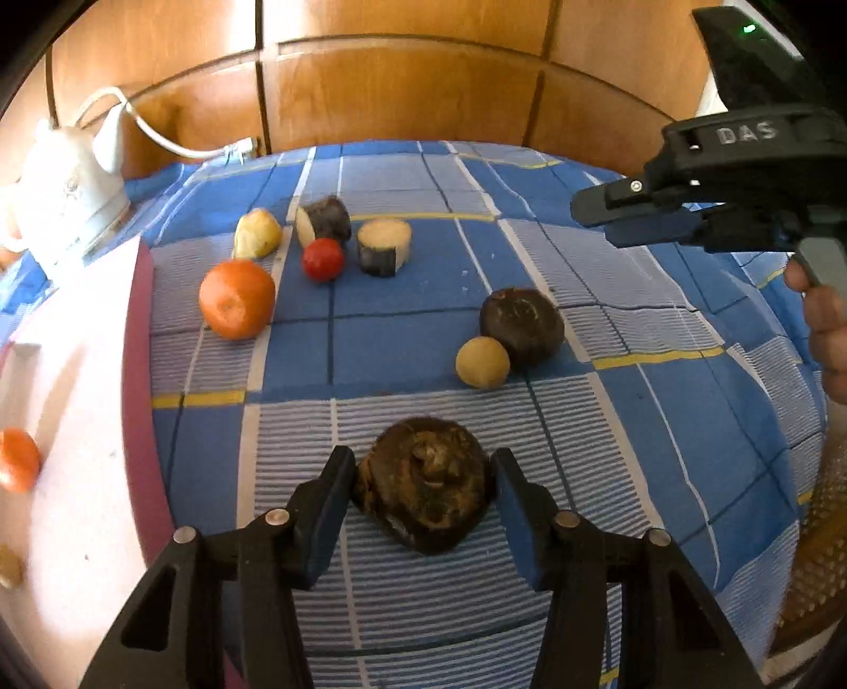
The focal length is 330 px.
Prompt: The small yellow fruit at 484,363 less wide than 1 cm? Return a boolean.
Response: False

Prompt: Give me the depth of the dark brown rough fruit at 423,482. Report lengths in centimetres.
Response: Around 9.7 cm.

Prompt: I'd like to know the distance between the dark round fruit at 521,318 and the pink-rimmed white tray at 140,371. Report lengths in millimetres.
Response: ~196 mm

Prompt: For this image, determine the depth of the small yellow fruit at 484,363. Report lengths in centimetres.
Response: 13.9 cm.

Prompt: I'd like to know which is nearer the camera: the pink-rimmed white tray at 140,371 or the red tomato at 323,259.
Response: The pink-rimmed white tray is nearer.

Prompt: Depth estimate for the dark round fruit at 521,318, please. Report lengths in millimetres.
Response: The dark round fruit at 521,318 sits about 152 mm away.

